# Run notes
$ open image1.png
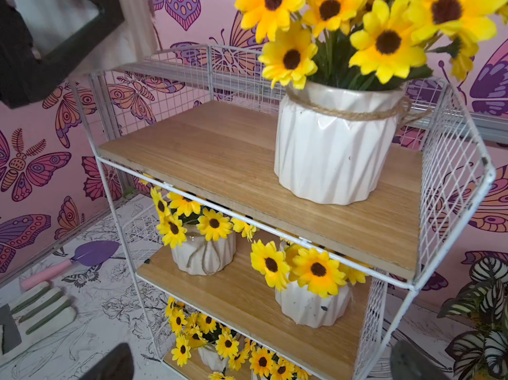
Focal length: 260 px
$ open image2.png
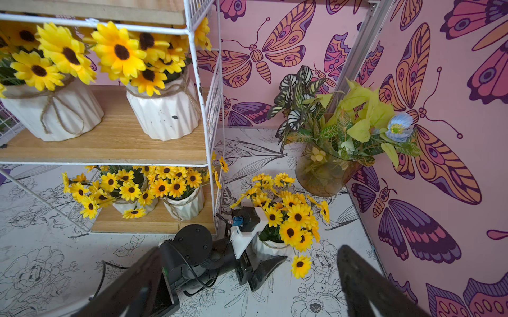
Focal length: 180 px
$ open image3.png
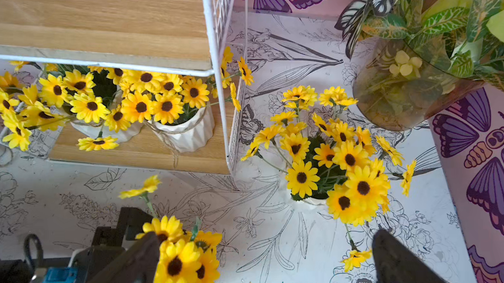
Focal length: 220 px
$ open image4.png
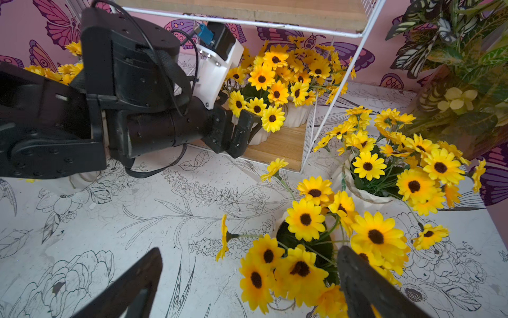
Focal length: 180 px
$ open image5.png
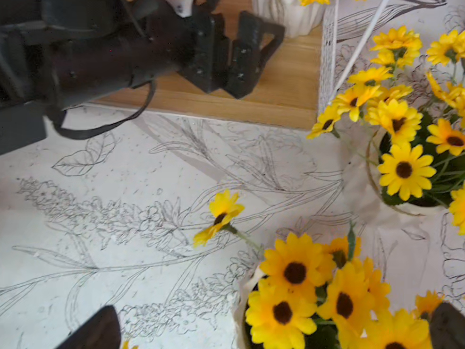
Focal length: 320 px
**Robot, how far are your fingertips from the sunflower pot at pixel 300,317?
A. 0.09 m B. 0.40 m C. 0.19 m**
A

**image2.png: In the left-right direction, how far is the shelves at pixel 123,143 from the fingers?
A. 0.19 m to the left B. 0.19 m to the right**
A

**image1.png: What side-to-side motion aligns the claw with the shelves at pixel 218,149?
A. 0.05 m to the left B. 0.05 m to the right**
A

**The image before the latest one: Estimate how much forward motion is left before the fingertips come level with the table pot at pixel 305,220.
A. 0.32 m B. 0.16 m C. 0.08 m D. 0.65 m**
C

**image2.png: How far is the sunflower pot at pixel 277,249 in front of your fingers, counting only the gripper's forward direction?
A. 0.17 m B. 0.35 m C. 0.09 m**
A

